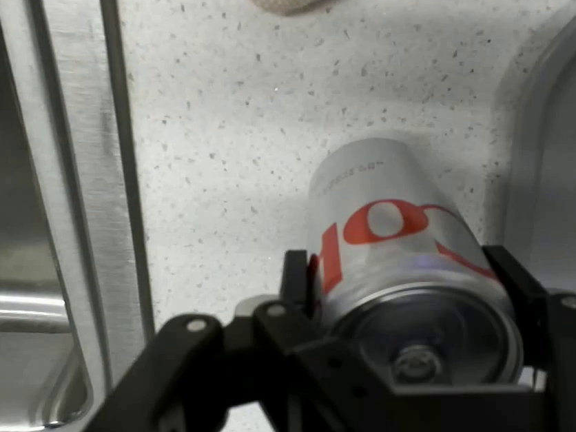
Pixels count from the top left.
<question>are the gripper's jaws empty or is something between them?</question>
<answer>there's a silver can with red lettering between the jaws.</answer>
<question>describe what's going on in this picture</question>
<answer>a black gripper is positioned around a silver can with red lettering over a pale speckled countertop. a metal sink edge runs down the left side and part of a grey object shows on the right. a bit of something tan peeks in at the top.</answer>
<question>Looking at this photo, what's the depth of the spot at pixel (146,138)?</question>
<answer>24.4 centimeters.</answer>
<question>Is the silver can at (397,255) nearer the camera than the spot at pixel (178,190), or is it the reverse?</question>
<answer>The silver can at (397,255).</answer>
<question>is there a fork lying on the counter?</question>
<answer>no, there's no fork in view.</answer>
